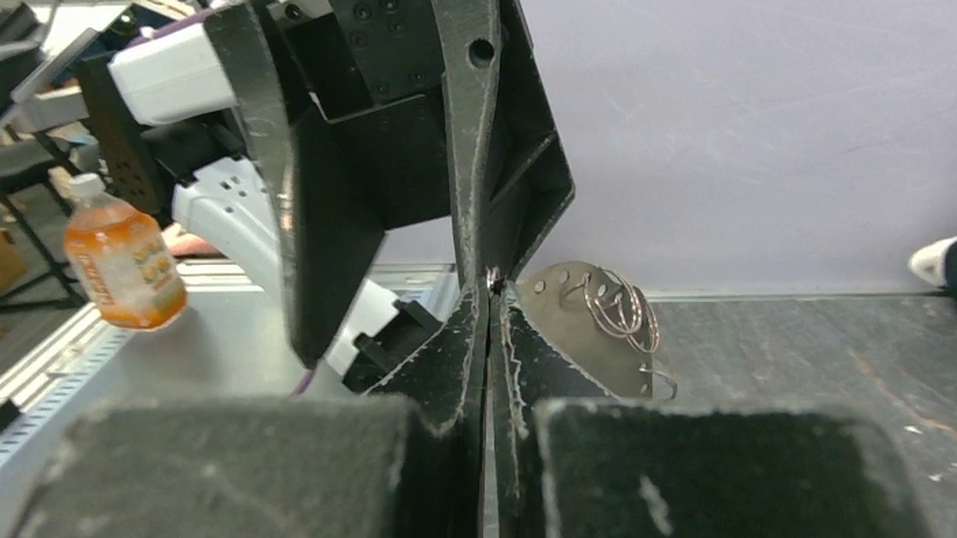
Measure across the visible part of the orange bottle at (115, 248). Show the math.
Actual size ≈ 20.5 cm
Edge pixels: (79, 175), (156, 329)
Size in pixels = sqrt((156 - 79)^2 + (329 - 175)^2) = 172 px
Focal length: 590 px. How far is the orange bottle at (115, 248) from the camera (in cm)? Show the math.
Depth = focal length * actual size / size in pixels = 590 * 20.5 / 172 = 70.3 cm
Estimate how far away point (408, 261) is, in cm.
82.1
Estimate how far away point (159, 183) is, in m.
0.449
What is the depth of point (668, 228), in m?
0.733
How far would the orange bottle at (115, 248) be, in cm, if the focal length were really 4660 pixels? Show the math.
Depth = focal length * actual size / size in pixels = 4660 * 20.5 / 172 = 555.4 cm
